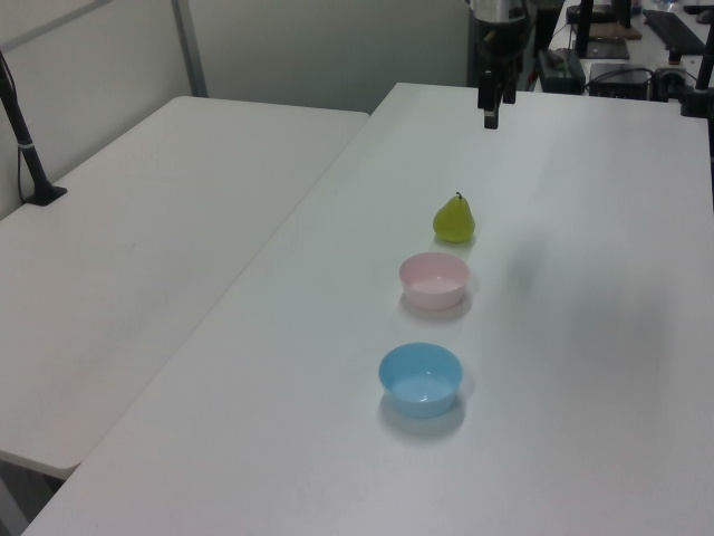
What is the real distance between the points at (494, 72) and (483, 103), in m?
0.049
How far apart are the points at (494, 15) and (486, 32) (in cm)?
3.5
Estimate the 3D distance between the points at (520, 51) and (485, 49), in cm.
5.2
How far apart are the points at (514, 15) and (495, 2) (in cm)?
3.4
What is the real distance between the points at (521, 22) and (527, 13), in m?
0.025
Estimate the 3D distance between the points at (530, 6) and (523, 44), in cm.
5.7
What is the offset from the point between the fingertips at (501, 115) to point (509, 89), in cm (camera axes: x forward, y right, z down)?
1.2, 1.6, -4.6
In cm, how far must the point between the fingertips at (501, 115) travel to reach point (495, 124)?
5.2
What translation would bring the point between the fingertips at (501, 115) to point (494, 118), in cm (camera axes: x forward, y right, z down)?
-5.0, -2.1, 1.6
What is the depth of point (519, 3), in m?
0.978
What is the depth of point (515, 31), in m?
1.009
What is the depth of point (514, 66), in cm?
107.8
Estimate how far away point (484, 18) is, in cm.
100.2
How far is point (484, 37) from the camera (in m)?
1.029
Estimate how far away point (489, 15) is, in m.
0.993
